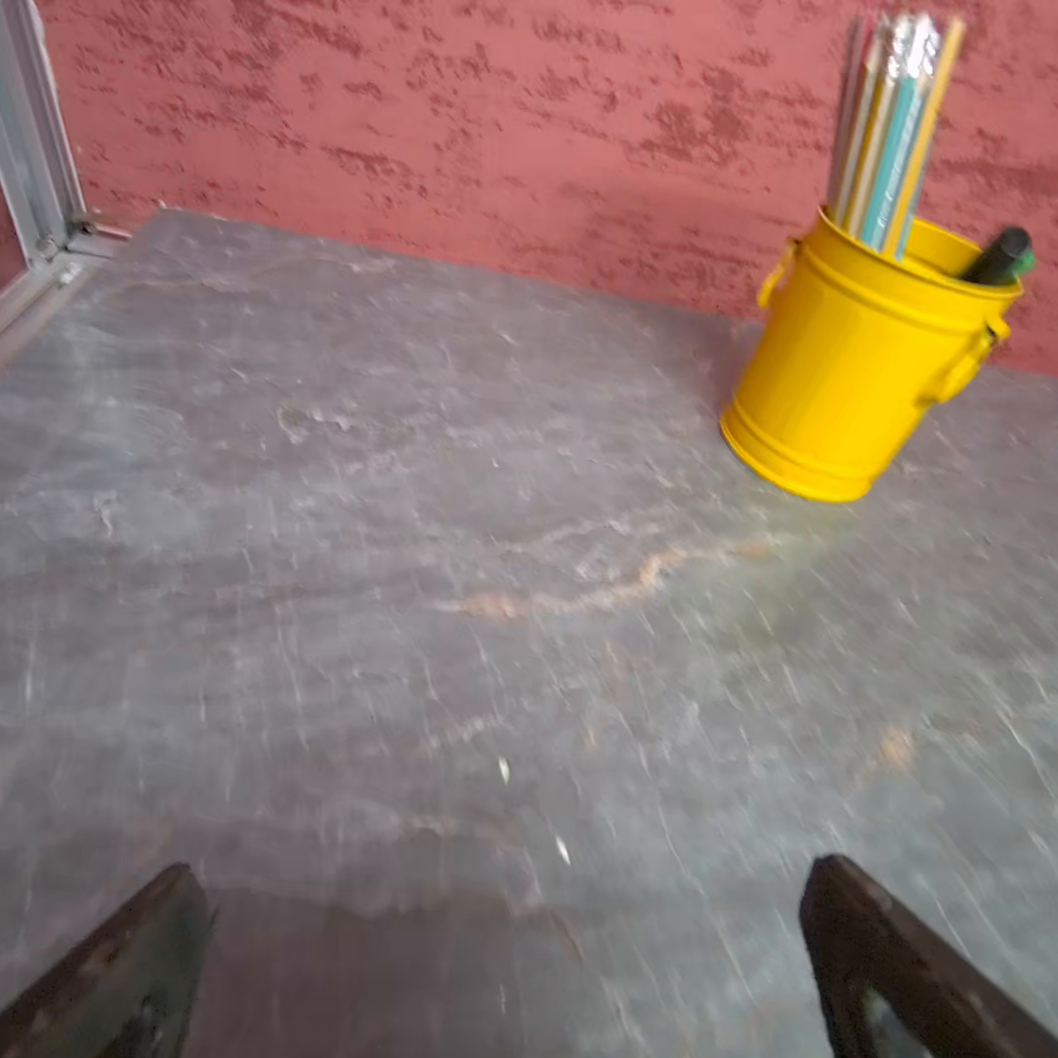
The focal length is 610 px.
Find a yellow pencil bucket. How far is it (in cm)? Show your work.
Position in the image: (879, 339)
Endpoints: (768, 277), (927, 409)
Span in the image = sqrt((927 - 768)**2 + (409 - 277)**2) = 207 px
True span ~ 10.1 cm
Distance from the camera = focal length * true span / span in the image = 610 * 10.1 / 207 = 29.8 cm
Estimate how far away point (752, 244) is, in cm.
46.8
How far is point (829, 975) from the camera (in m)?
0.089
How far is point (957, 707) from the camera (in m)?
0.258
